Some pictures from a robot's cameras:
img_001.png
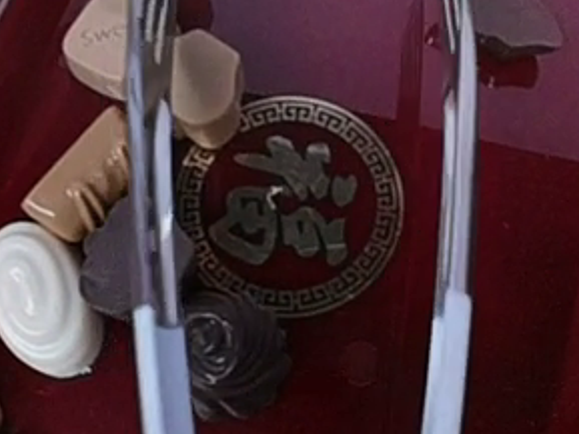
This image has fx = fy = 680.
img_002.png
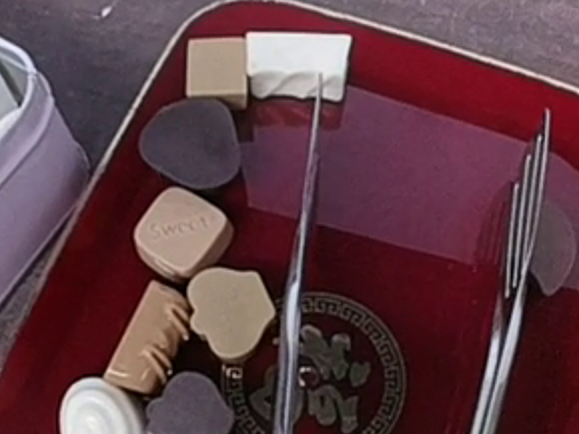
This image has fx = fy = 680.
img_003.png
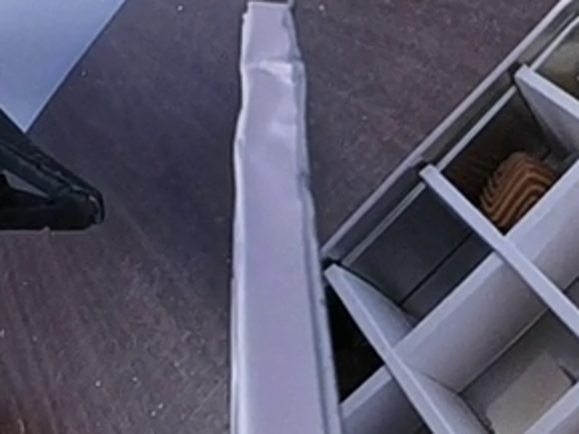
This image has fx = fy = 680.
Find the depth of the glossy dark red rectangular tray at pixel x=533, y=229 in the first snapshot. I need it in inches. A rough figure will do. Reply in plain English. The camera is separated from the glossy dark red rectangular tray at pixel x=533, y=229 in the first snapshot by 6 in.
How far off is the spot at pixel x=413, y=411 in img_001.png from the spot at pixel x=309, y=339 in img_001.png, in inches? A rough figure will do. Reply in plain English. From the spot at pixel x=309, y=339 in img_001.png to the spot at pixel x=413, y=411 in img_001.png it is 1 in.
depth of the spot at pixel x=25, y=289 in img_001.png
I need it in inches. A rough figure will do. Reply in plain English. Measured from the camera, the spot at pixel x=25, y=289 in img_001.png is 6 in away.
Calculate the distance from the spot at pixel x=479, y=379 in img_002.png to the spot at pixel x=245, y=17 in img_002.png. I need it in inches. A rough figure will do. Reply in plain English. In the real scene, the spot at pixel x=479, y=379 in img_002.png and the spot at pixel x=245, y=17 in img_002.png are separated by 6 in, point to point.
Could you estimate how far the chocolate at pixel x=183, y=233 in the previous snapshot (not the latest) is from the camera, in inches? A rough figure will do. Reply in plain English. The range from the camera to the chocolate at pixel x=183, y=233 in the previous snapshot (not the latest) is 8 in.
